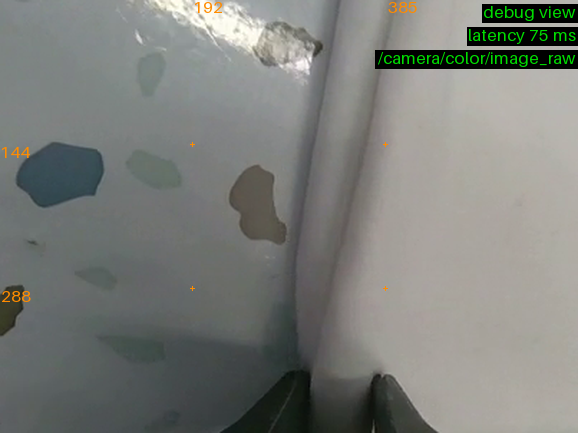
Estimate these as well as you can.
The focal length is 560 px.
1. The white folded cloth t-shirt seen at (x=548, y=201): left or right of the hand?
My answer: right.
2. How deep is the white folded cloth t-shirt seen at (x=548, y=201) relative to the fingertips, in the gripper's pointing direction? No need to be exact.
Approx. 5 cm.
